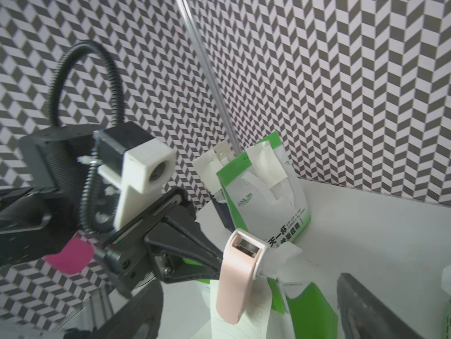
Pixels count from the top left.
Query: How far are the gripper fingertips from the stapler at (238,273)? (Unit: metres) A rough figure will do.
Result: 0.04 metres.
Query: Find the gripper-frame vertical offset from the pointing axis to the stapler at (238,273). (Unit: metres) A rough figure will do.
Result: 0.03 metres down.
